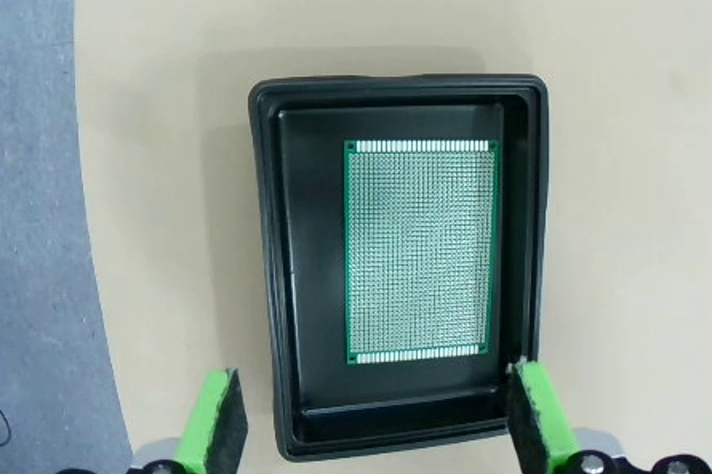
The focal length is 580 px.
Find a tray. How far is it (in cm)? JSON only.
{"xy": [272, 298], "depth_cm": 26.1}
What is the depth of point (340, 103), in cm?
26.2
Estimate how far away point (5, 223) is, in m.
1.072
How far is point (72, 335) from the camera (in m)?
1.146
